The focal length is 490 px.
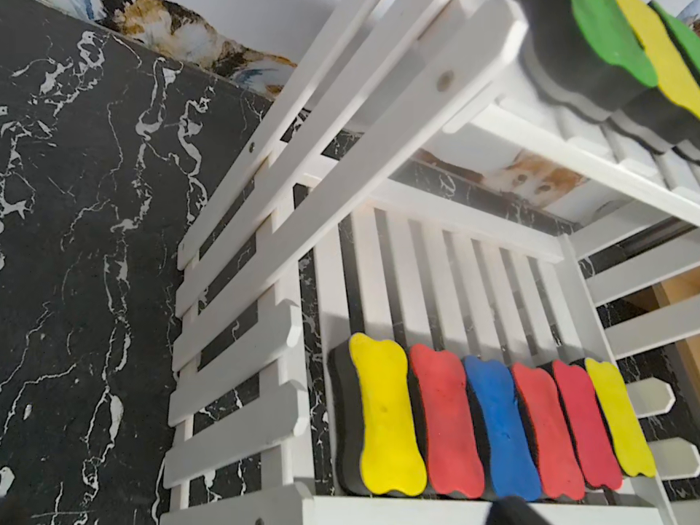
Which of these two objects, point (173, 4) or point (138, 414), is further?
point (173, 4)

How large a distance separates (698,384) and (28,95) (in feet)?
2.46

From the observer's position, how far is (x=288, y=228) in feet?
0.73

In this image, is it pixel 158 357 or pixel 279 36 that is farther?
pixel 279 36

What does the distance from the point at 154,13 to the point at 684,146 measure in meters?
0.45

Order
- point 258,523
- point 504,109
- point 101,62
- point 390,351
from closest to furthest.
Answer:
1. point 504,109
2. point 258,523
3. point 390,351
4. point 101,62

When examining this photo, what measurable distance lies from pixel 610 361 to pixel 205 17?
451mm

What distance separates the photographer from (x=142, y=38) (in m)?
0.48

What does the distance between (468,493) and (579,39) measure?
18.8cm

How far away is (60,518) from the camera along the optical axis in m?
0.26

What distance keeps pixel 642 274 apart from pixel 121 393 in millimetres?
372

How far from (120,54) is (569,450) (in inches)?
18.22

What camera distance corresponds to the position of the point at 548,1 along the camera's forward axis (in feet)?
0.55

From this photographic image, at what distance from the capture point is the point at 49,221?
0.33 m

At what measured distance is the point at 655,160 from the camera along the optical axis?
218 mm

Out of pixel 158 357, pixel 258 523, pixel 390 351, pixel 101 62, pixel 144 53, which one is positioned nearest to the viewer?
pixel 258 523

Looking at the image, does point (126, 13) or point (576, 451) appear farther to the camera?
point (126, 13)

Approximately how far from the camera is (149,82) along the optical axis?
17.30 inches

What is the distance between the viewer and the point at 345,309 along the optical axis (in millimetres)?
276

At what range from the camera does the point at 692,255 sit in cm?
37.0

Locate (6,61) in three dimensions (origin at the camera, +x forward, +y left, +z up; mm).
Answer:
(357, 287, 158)

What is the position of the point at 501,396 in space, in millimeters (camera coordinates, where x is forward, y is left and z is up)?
(289, -78, -68)

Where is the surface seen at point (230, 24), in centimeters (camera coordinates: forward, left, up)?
(48.4, 12.6, 23.1)
